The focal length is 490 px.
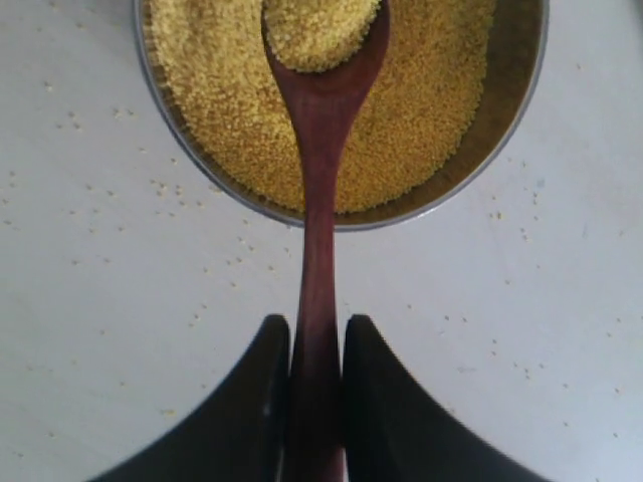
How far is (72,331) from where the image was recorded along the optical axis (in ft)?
0.769

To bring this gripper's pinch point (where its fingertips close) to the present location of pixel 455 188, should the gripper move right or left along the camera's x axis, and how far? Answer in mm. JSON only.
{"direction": "right", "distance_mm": 50}

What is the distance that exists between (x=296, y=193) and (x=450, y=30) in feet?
0.282

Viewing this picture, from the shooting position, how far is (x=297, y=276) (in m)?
0.247

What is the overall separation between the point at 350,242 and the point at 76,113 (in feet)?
0.449

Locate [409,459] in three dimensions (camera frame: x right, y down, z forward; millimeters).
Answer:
(11, 31, 64)

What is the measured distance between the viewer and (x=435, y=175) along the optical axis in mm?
196

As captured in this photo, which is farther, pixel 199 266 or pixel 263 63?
pixel 199 266

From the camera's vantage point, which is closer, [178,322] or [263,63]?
[263,63]

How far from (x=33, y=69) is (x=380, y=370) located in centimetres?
19.8

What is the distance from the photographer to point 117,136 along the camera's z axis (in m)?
0.220

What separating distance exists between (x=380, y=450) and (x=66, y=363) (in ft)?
0.704

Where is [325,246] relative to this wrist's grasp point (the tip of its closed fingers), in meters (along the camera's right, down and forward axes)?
(0.002, -0.026, -0.011)

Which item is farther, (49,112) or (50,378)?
(50,378)

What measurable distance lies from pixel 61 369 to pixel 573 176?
0.273 meters

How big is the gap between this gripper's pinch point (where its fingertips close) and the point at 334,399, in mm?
23

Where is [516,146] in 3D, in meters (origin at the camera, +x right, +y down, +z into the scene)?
(0.100, -0.038, 0.253)

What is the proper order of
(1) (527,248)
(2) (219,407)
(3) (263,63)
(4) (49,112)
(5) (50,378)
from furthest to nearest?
(1) (527,248), (5) (50,378), (4) (49,112), (3) (263,63), (2) (219,407)

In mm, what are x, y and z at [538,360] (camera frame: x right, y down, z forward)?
(123, 79, 281)

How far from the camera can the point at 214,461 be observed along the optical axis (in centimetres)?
6.3

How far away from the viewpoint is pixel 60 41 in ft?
0.683

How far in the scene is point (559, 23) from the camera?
0.797 ft

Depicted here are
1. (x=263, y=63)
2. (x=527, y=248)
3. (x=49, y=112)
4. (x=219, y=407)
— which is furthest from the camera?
(x=527, y=248)

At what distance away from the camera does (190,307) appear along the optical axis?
9.49 inches

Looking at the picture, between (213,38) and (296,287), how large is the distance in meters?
0.127

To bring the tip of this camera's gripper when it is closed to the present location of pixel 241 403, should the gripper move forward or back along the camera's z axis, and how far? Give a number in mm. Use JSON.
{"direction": "back", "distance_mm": 41}

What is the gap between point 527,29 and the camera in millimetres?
181
